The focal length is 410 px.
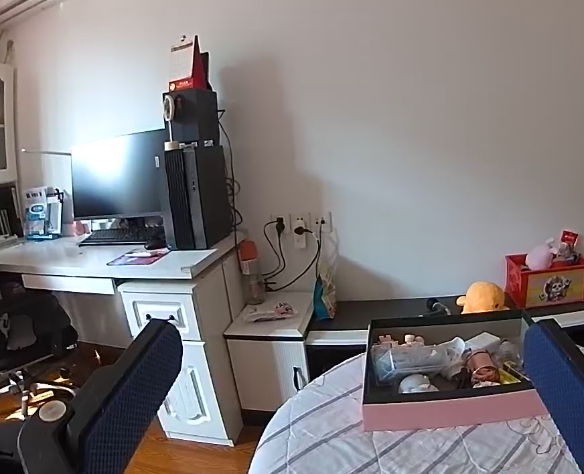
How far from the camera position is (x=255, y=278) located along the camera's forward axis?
5.633 ft

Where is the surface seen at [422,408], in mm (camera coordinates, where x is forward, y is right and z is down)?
(474, 159, 222)

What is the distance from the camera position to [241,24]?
64.49 inches

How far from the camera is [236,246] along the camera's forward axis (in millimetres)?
1687

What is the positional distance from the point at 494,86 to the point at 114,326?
226.7 centimetres

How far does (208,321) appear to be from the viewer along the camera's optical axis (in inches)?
54.80

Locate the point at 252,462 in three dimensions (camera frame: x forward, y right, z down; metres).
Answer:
(0.463, -0.057, 0.283)

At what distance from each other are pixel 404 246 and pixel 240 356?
0.800 metres

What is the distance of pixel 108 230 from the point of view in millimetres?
1886

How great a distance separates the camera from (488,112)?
1.491 metres

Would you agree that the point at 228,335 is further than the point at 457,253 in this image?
No

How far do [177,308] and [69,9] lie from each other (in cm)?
179.8

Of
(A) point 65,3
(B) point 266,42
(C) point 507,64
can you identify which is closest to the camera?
(C) point 507,64

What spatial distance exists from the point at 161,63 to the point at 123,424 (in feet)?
6.424

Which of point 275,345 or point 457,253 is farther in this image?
point 457,253

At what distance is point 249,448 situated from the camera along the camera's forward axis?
144.1cm

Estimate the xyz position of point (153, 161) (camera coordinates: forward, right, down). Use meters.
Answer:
(1.672, -0.599, -0.311)

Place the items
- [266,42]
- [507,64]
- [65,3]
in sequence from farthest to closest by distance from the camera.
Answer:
1. [65,3]
2. [266,42]
3. [507,64]

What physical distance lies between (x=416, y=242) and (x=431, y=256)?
0.089 meters

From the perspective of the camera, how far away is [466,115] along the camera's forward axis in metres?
1.514

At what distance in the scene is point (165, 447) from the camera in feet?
4.768

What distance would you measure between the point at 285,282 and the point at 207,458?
823 mm

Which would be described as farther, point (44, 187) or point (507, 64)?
point (44, 187)
